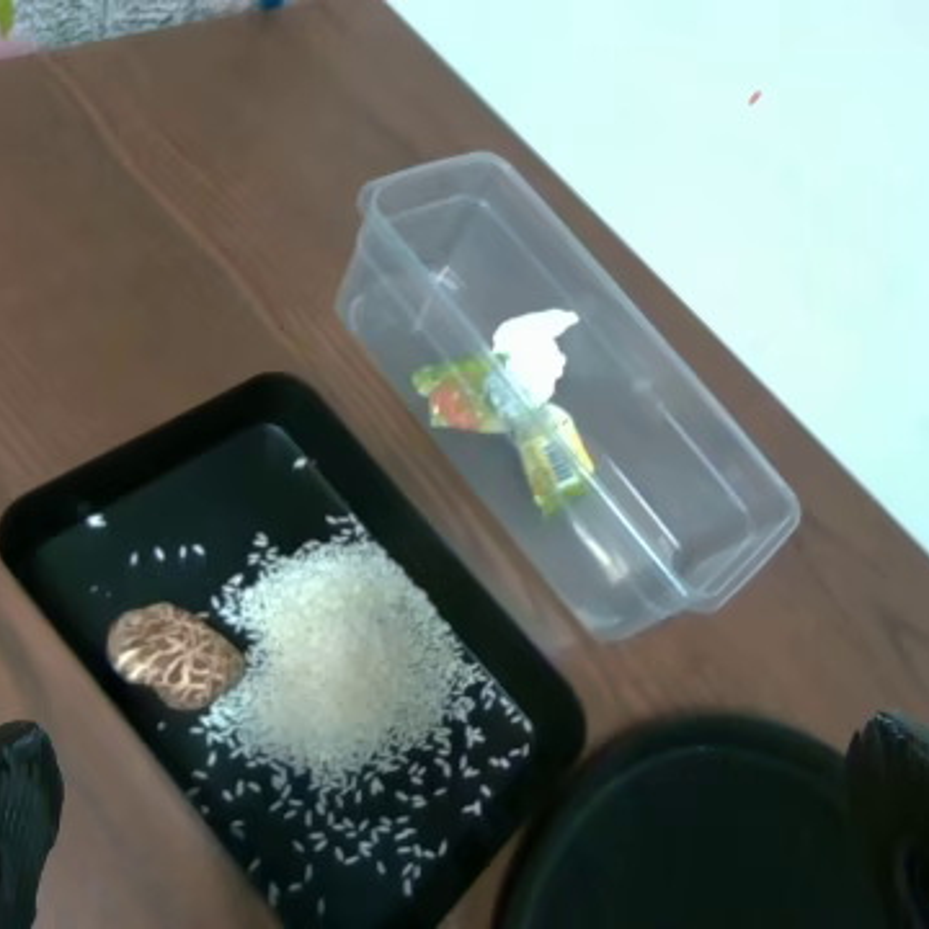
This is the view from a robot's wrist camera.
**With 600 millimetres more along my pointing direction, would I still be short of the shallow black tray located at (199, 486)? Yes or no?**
no

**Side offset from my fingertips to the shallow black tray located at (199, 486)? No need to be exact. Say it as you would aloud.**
left one hundred forty-one millimetres

